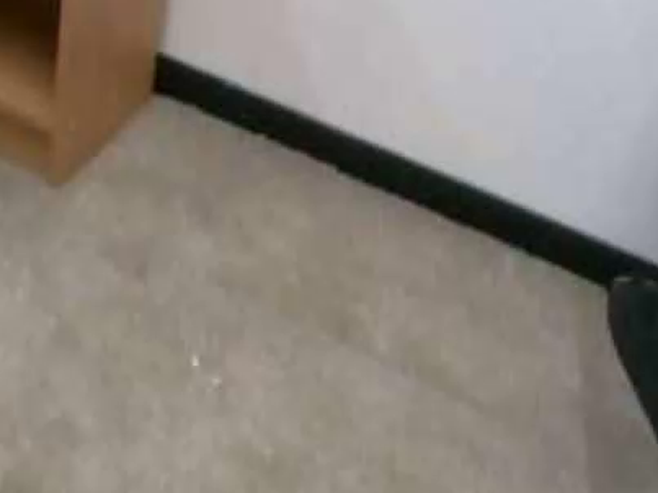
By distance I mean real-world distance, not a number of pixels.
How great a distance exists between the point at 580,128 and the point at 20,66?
2.551 feet

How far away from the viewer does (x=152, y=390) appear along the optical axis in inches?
30.80

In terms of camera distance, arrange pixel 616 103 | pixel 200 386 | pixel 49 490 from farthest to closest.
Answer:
pixel 616 103 > pixel 200 386 > pixel 49 490

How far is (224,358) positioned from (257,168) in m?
0.37

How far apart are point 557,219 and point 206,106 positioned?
21.48 inches

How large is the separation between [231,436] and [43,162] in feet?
1.34

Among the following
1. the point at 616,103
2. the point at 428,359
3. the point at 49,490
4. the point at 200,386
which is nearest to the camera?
the point at 49,490

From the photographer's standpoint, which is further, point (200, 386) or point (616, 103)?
point (616, 103)

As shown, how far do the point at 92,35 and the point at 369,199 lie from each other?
449 mm

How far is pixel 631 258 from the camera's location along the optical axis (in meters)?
1.22

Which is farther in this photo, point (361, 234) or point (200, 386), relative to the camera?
point (361, 234)

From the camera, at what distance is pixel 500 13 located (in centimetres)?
115.4

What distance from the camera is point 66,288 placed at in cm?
85.2

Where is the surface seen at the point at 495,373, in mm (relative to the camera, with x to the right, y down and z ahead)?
(197, 116, 995)

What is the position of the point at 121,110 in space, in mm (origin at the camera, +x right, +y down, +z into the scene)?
(-302, -148, 1139)

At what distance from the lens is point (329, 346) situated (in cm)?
92.9

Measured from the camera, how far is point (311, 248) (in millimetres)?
1070

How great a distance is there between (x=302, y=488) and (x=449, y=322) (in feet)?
1.15

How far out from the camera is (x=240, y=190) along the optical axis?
112.2 centimetres

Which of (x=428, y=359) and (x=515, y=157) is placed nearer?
(x=428, y=359)

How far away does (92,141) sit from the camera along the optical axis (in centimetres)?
106.5

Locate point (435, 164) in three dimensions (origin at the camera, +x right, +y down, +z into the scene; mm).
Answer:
(154, -91, 1235)

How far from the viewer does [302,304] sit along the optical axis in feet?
3.19
